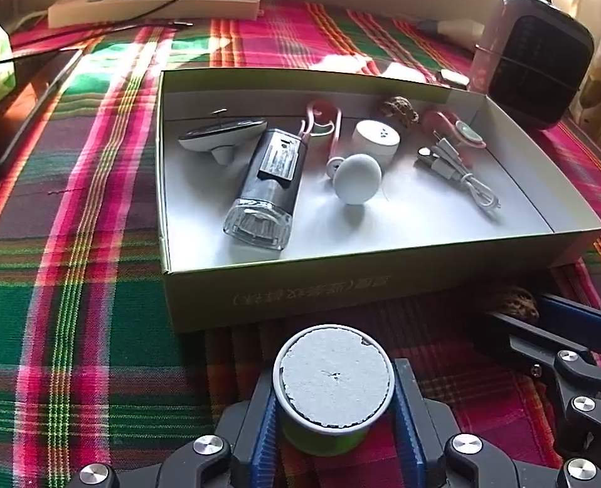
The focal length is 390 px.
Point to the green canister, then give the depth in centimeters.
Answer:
[332, 398], 9.9 centimeters

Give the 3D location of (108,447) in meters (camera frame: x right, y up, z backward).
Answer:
(-0.065, -0.065, -0.103)

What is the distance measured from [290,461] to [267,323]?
53mm

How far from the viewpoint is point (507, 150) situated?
0.26 metres

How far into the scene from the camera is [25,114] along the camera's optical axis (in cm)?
19.4

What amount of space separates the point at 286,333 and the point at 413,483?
0.08 metres

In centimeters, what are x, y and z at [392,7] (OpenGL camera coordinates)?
(13.5, 37.8, -51.9)

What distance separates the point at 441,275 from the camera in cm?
15.6

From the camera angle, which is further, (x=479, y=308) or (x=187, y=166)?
(x=187, y=166)

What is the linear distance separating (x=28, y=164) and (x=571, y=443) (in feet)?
0.91

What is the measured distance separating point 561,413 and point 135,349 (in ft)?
0.47

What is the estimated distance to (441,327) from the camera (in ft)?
0.52

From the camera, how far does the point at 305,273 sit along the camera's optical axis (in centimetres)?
12.5

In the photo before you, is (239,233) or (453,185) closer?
(239,233)

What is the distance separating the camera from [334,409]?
96 mm

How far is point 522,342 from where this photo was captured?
12.6 centimetres

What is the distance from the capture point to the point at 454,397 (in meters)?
0.14

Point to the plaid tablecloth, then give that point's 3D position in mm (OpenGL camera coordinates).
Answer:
[21, 347], at (-109, -37, -117)

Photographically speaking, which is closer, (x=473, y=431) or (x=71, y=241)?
(x=473, y=431)
